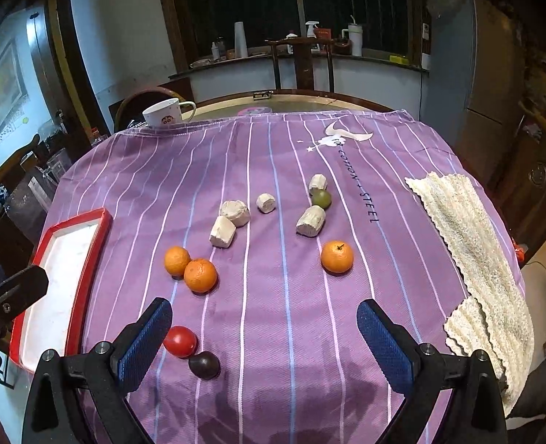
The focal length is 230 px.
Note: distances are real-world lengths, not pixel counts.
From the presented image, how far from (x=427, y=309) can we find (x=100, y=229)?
459 millimetres

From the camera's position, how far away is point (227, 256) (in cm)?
25.8

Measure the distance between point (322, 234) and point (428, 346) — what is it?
20.7cm

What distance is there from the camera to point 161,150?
0.488 meters

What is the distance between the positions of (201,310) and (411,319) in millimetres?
220

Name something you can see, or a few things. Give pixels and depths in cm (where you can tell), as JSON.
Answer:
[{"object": "tomato", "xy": [180, 341], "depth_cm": 16.9}, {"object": "mug", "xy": [163, 114], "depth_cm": 46.0}, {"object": "cloth", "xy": [268, 165], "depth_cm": 37.4}, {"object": "tray", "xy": [81, 275], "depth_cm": 21.7}, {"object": "dark fruit", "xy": [204, 365], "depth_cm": 15.8}, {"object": "towel", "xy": [469, 239]}]

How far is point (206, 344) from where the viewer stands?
0.608 ft

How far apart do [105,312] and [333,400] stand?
27.6 centimetres

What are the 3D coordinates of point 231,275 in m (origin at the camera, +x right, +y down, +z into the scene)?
(-0.046, 0.058, 0.240)

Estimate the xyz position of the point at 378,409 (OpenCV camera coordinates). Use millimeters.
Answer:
(94, 160, 127)

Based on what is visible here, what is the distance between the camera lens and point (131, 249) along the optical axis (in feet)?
0.908

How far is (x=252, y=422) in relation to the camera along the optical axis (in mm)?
132

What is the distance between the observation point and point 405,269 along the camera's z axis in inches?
8.84

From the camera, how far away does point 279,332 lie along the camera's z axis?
0.628 feet

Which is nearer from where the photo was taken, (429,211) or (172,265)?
(172,265)

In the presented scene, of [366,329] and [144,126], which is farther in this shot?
[144,126]

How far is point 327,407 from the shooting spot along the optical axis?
137mm

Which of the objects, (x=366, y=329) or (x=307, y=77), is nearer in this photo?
(x=366, y=329)
